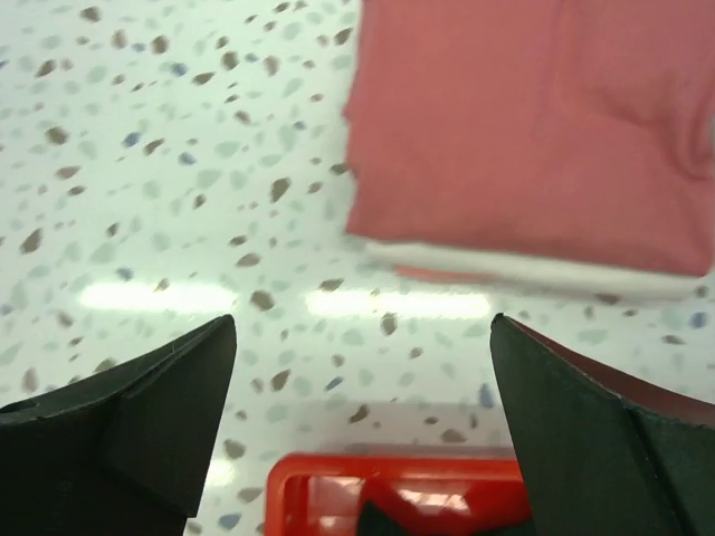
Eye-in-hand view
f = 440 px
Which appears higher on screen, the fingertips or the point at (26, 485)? The fingertips are higher in the photo.
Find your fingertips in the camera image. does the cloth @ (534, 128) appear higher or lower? The cloth @ (534, 128) is higher in the camera image.
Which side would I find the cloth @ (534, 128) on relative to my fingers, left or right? My answer: right.
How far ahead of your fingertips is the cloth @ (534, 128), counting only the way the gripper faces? Still 21.2 centimetres.
